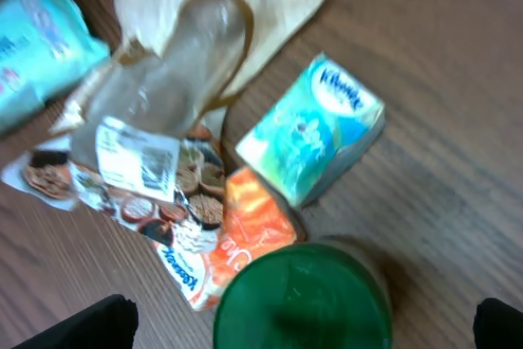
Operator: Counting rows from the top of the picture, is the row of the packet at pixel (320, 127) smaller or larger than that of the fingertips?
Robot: smaller
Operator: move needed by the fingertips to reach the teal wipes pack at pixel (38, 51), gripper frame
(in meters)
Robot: left 0.195 m, up 0.060 m and forward 0.186 m
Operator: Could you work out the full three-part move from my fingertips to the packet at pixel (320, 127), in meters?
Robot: right 0.004 m, up 0.026 m and forward 0.106 m
